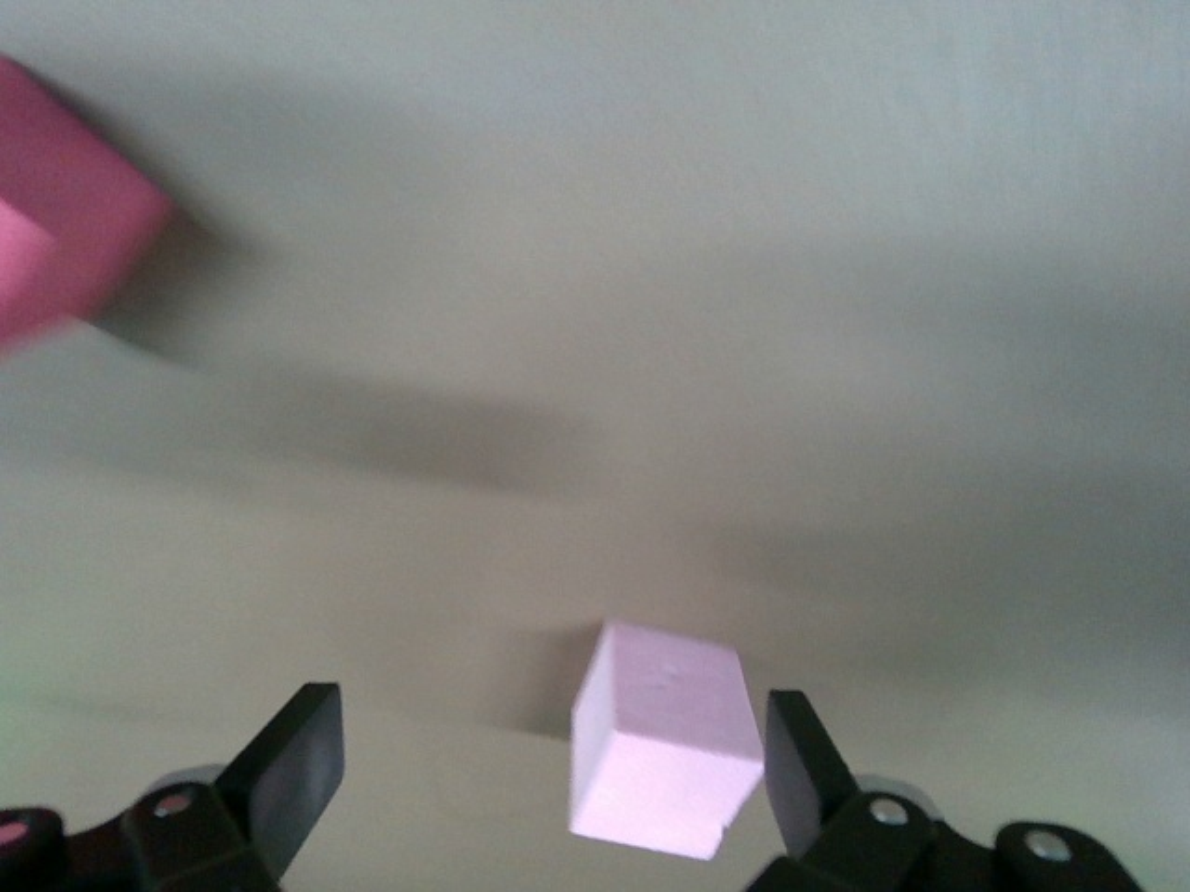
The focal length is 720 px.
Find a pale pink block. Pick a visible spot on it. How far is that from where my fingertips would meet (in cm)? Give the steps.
Where the fingertips would meet: pixel (555, 726), depth ≈ 16.4 cm
Pale pink block: pixel (661, 762), depth ≈ 26.1 cm
Ahead = object depth - fingertip depth = 26.1 - 16.4 = 9.7 cm
Right of the fingertips ≈ 3.2 cm
Down from the fingertips ≈ 5.0 cm
Total distance = √(ahead² + right² + down²) = √(9.7² + 3.2² + 5.0²) = 11.4 cm
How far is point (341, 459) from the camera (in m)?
0.277
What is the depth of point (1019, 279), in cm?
24.2
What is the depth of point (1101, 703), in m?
0.329
